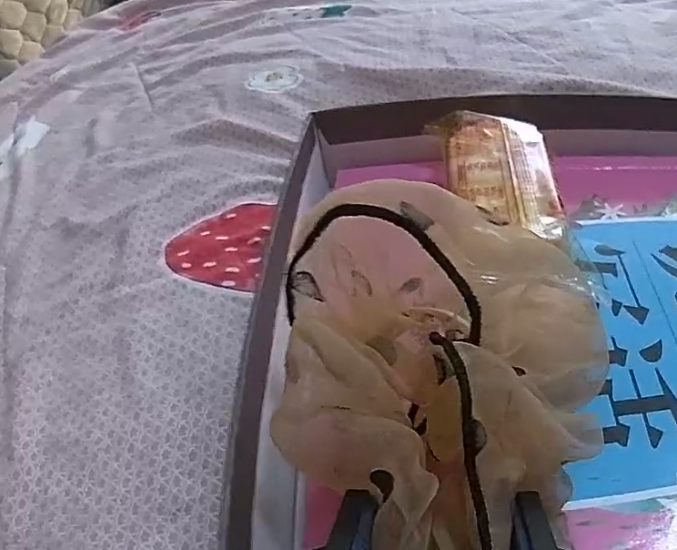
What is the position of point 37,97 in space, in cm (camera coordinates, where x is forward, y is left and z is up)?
(44.2, 27.7, 16.7)

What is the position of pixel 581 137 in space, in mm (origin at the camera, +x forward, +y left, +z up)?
(235, -107, 66)

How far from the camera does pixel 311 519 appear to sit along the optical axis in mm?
137

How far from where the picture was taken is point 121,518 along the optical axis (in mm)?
150

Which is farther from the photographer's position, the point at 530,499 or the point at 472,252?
the point at 472,252

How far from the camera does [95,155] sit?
1.069 ft

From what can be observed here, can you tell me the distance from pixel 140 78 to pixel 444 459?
0.403 m

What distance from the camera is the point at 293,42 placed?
38.9cm

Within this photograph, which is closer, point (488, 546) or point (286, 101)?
point (488, 546)

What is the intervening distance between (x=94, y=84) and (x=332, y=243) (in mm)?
402

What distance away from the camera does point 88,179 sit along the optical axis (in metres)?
0.304

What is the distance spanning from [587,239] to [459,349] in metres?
0.119

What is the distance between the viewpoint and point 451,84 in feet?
0.951

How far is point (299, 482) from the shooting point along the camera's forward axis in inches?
5.68

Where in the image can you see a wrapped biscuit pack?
(498, 167)

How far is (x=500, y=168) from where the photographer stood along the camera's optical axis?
0.637ft

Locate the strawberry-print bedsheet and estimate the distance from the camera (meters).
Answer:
[29,321], 0.224 meters

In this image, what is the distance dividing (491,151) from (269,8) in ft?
1.210

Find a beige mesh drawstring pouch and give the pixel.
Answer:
(429,340)

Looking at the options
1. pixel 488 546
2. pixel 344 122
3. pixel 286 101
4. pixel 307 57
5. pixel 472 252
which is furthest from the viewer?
pixel 307 57
